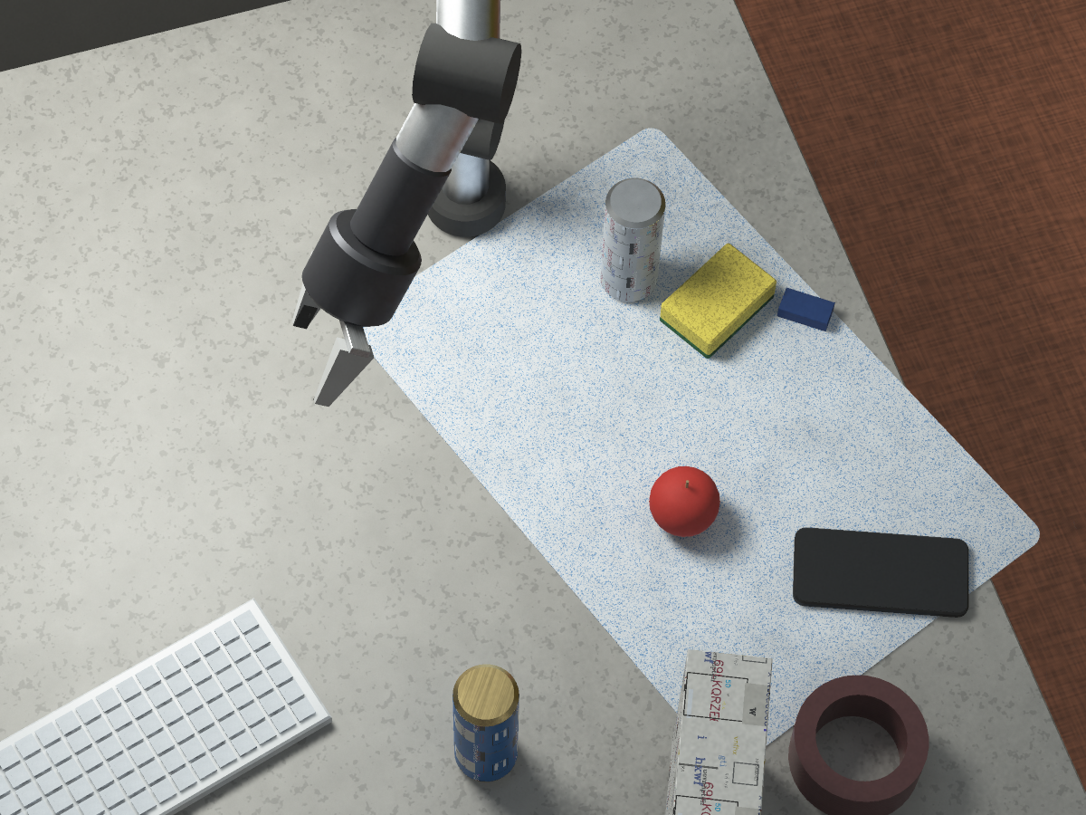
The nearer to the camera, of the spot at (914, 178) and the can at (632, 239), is the can at (632, 239).
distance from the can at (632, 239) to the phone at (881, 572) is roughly 0.4m
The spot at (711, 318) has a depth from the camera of 2.4m.
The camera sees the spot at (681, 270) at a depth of 2.4m.
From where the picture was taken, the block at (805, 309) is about 2.4m away.
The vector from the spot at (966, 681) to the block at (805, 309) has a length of 0.4m.
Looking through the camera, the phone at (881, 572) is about 2.3m away.
